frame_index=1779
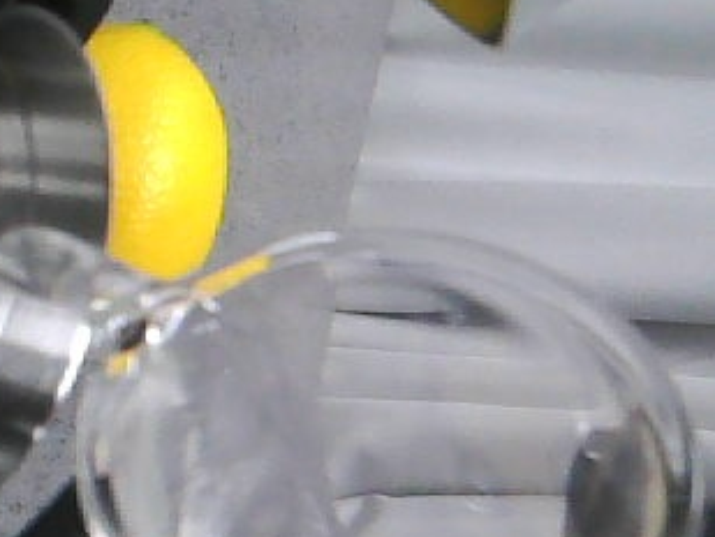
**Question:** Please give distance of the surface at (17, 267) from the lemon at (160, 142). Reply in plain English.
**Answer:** A straight line from the surface at (17, 267) to the lemon at (160, 142) would be 18.6 cm long.

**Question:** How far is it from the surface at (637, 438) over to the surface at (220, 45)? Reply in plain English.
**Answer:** Taking depth into account, the surface at (637, 438) and the surface at (220, 45) are 43.8 cm apart.

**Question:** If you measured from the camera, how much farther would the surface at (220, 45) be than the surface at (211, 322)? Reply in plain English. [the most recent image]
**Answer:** The depth of the surface at (220, 45) exceeds that of the surface at (211, 322) by 40.9 cm.

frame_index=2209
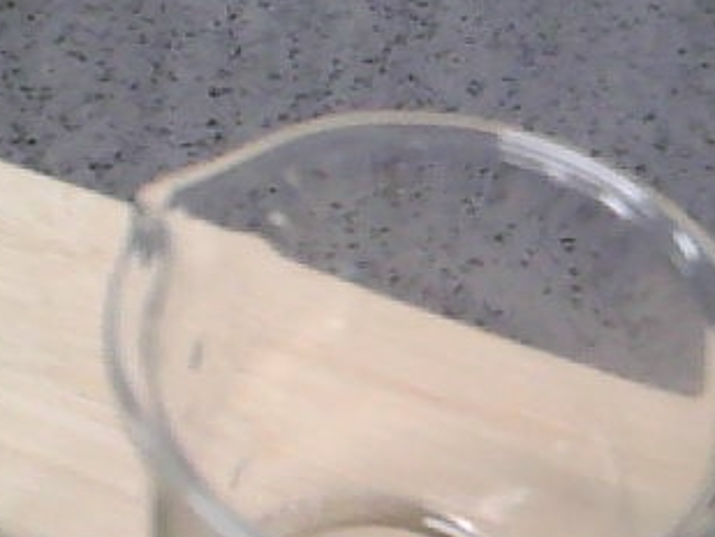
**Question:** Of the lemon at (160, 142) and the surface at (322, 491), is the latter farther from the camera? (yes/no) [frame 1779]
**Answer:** No.

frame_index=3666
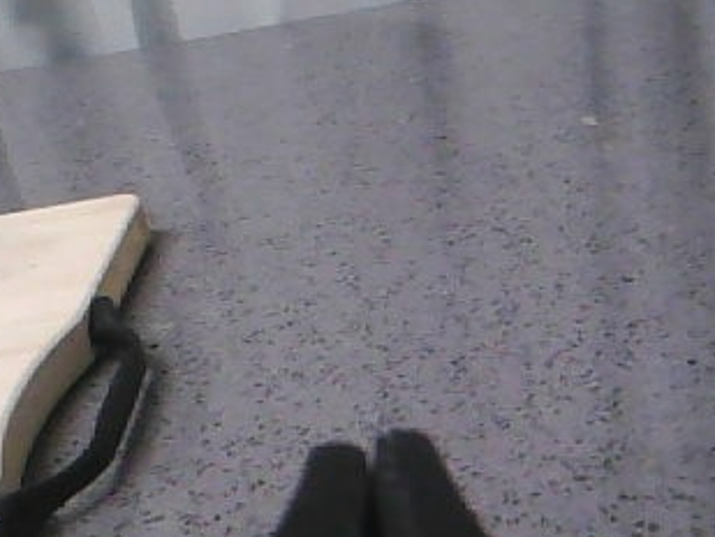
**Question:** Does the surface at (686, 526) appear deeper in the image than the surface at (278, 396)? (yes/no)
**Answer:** No.

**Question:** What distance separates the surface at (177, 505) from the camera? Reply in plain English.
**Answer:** The distance from the camera to the surface at (177, 505) comes out to 28.3 cm.

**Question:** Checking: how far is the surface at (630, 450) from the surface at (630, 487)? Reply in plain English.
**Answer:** Taking depth into account, the surface at (630, 450) and the surface at (630, 487) are 1.4 cm apart.

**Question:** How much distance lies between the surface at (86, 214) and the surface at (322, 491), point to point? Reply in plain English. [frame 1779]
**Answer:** A straight line from the surface at (86, 214) to the surface at (322, 491) would be 3.9 cm long.

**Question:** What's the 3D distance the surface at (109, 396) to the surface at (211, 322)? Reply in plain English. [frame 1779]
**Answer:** The Euclidean distance from the surface at (109, 396) to the surface at (211, 322) measures 1.1 cm.

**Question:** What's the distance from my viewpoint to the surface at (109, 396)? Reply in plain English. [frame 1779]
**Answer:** From where the picture was taken, the surface at (109, 396) is about 9.7 cm away.

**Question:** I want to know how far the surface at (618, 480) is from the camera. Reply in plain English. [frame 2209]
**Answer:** The estimated depth of the surface at (618, 480) from the camera is 14.8 cm.

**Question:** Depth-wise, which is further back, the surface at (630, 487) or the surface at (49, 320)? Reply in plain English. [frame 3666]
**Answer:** Out of the surface at (630, 487) and the surface at (49, 320), the one further from the camera is the surface at (49, 320).

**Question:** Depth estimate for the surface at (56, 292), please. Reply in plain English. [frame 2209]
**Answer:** The scene depth at the surface at (56, 292) is 16.3 cm.

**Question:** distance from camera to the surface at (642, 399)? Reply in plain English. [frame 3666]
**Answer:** The range from the camera to the surface at (642, 399) is 28.4 cm.

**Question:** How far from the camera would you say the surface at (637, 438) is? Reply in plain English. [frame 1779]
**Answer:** The distance from the camera to the surface at (637, 438) is 9.6 cm.

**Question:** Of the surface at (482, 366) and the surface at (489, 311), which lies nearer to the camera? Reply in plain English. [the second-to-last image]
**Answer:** When the surface at (482, 366) and the surface at (489, 311) are compared by distance to the camera, the closer is the surface at (482, 366).

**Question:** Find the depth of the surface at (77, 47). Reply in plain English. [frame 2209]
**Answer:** Measured from the camera, the surface at (77, 47) is 24.2 cm away.

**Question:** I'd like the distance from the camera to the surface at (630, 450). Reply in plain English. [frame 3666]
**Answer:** The distance between the lens and the surface at (630, 450) is 26.8 cm.

